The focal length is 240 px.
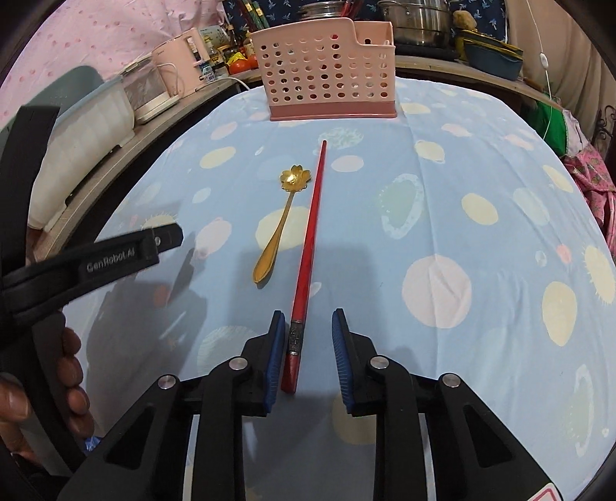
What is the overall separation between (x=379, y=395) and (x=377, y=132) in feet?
0.86

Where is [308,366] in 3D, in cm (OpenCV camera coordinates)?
(-0.1, 5.7, 11.7)

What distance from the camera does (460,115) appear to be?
25.8 cm

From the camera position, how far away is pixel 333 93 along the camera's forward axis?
0.26 metres

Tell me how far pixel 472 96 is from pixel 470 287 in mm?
474

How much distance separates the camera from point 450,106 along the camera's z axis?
281 mm

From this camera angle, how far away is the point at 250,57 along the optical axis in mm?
722

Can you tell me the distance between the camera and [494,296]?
115mm

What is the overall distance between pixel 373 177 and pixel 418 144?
8.2 centimetres

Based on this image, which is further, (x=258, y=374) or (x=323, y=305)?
(x=323, y=305)

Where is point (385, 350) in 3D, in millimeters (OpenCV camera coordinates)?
(40, 48, 115)

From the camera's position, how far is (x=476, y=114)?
0.856ft

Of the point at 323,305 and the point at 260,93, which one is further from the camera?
the point at 260,93

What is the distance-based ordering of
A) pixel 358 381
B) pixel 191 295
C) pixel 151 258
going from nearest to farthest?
pixel 358 381 → pixel 151 258 → pixel 191 295

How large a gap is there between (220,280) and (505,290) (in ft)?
0.64

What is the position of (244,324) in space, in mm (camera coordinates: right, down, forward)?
(-40, 40, 138)

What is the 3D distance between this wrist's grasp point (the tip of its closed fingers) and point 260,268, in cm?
5.2

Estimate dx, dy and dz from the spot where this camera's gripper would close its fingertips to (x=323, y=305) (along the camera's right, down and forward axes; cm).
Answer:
(0.7, -1.0, 0.8)

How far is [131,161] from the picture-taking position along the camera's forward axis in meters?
0.34

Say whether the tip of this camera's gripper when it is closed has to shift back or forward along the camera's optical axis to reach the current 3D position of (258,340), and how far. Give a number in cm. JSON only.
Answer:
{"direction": "back", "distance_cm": 3.5}

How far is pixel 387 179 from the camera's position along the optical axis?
7.48 inches

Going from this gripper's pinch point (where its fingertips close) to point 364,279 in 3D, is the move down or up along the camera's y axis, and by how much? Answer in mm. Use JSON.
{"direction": "up", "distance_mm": 24}

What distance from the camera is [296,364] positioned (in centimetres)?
11.6

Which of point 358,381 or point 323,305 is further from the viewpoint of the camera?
point 323,305

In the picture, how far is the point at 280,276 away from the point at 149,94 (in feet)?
2.55

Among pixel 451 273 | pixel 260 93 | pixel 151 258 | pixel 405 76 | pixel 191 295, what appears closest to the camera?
pixel 151 258

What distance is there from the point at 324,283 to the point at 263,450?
0.10 metres
